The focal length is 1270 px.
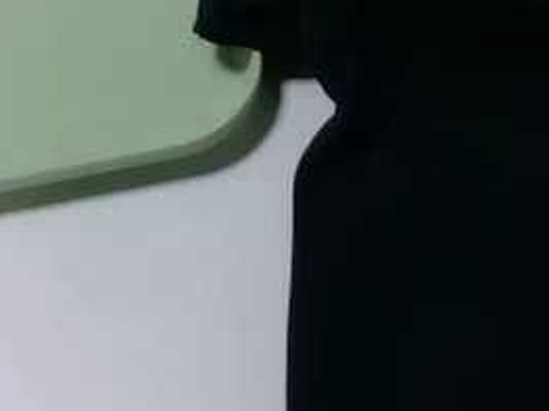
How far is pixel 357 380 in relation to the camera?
37.4 centimetres

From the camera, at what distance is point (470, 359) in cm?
37.7

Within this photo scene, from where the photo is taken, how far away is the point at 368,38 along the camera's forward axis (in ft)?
1.35

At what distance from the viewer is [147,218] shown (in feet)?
1.34

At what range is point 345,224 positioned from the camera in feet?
1.31

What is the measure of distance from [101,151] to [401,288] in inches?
4.30

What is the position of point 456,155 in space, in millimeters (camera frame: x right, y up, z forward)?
(59, 16, 410)

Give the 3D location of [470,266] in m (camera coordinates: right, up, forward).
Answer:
(0.060, -0.018, 0.392)

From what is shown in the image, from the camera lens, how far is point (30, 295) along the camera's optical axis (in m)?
0.40

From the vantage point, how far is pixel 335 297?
1.268 feet

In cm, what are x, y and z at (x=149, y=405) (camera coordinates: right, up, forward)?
(-3.7, -5.9, 37.8)

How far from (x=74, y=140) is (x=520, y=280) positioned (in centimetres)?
15.1

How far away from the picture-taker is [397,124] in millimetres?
416

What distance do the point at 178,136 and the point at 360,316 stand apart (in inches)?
3.36

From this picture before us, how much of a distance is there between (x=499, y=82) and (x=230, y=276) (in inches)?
4.40

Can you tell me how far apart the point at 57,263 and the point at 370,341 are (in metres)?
0.10

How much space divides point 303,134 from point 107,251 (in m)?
0.07

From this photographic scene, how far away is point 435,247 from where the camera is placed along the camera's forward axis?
1.296 feet
